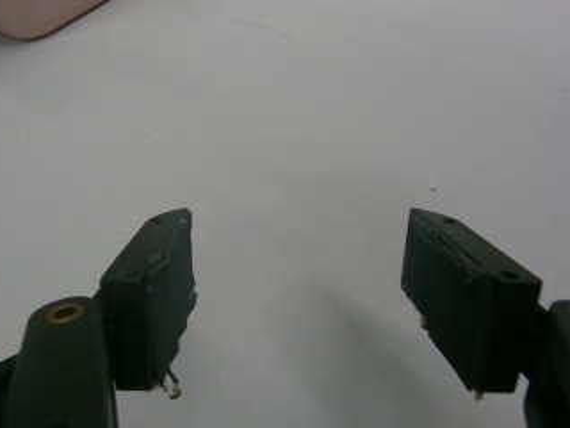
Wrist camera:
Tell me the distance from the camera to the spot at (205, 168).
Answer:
17.5 centimetres
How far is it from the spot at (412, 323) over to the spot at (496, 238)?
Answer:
4.8 centimetres
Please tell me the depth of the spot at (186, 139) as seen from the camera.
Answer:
18.7 centimetres
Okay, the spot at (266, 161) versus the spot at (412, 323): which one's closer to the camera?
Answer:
the spot at (412, 323)
